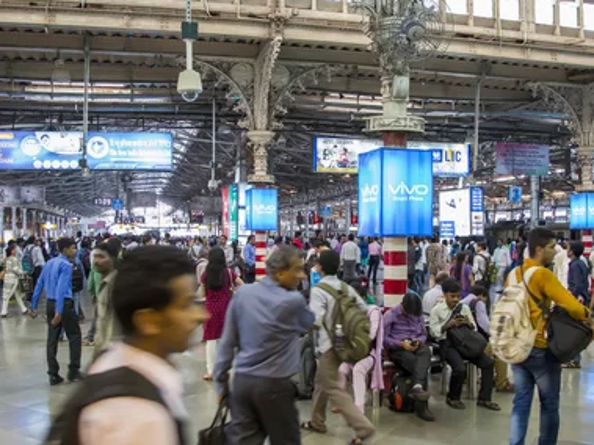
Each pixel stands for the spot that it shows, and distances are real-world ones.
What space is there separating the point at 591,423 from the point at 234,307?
4059 millimetres

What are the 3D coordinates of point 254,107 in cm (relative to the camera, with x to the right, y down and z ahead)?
(-101, -273, 1452)

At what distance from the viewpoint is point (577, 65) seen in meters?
14.7

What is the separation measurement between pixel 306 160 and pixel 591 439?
24.2 metres

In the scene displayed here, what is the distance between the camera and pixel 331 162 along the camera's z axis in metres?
17.2

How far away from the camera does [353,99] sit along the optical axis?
1858cm

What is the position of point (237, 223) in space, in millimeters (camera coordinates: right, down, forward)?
(-1880, 31, 19098)

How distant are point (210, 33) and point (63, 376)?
759 cm

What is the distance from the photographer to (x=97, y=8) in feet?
39.1

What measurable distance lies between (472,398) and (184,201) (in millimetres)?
52463

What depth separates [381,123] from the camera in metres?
6.63

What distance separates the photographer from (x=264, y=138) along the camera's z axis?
47.3 ft

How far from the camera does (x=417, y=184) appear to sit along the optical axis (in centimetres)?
656

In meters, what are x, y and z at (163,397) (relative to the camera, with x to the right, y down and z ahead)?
(-0.27, 0.35, 1.21)

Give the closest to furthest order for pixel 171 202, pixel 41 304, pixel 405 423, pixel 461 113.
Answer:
pixel 405 423, pixel 41 304, pixel 461 113, pixel 171 202

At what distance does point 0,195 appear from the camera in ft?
96.8

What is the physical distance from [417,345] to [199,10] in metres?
8.95

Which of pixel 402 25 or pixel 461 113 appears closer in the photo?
pixel 402 25

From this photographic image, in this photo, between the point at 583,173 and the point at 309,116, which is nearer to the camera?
the point at 583,173

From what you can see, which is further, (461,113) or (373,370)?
(461,113)

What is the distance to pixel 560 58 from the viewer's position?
14510mm

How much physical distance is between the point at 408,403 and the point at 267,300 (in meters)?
3.28

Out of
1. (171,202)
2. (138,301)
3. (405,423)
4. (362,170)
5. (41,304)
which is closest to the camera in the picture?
(138,301)
